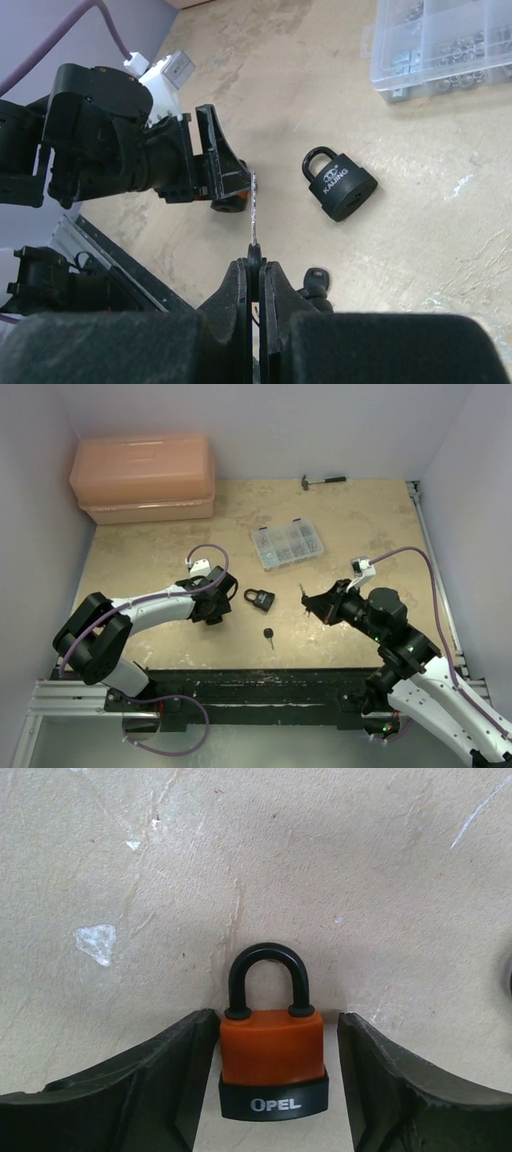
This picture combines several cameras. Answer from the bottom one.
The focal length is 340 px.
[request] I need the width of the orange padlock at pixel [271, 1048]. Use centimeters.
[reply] 4.1cm
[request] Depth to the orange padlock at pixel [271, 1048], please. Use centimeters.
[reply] 13.2cm
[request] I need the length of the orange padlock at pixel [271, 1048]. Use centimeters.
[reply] 7.0cm
